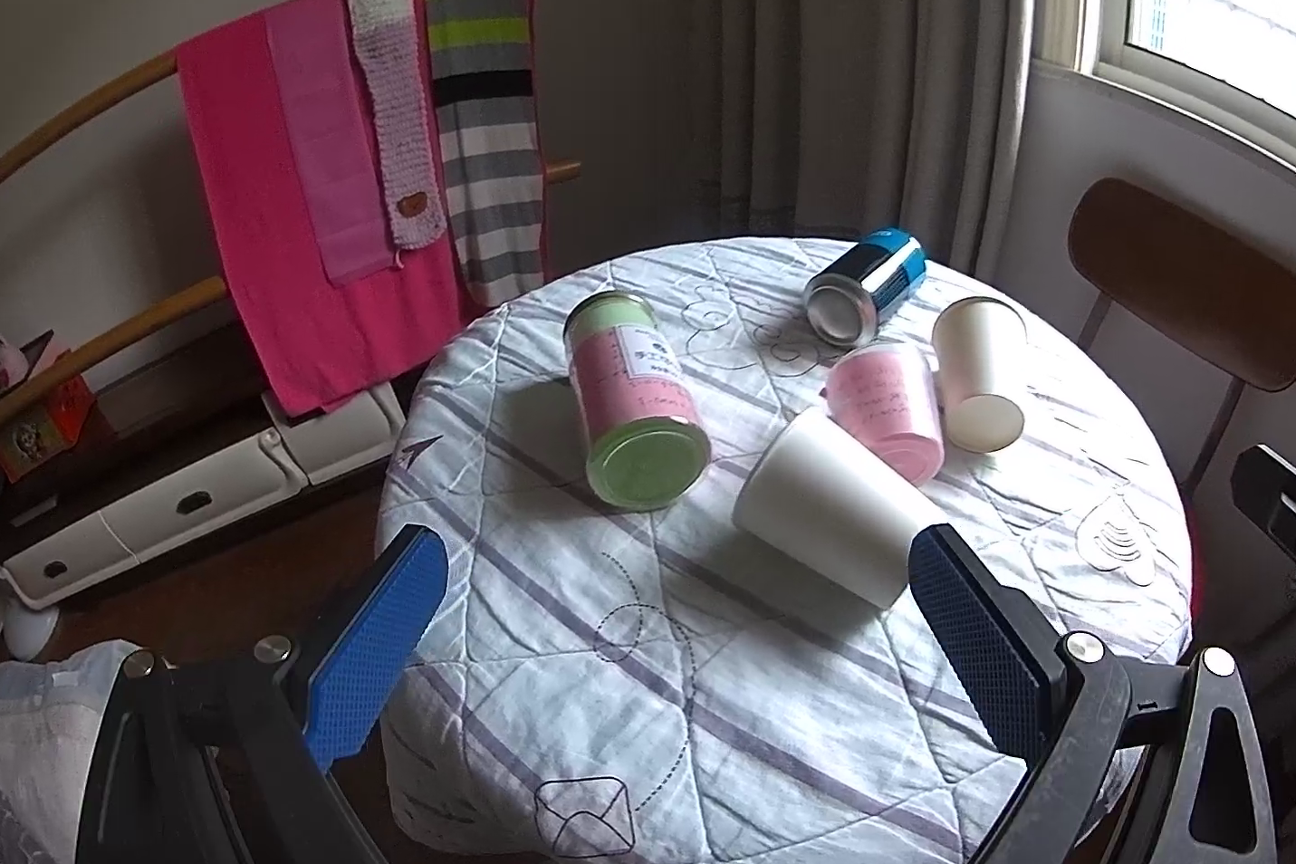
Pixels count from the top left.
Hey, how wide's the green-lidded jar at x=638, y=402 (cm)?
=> 5.8 centimeters
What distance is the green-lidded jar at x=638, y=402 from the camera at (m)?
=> 0.276 meters
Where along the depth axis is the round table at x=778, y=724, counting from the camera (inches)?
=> 7.7 inches
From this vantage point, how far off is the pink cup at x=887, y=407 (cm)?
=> 28.5 centimeters
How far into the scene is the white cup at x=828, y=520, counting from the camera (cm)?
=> 22.8 centimeters
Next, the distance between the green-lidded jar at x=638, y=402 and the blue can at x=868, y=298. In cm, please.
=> 19.9 centimeters
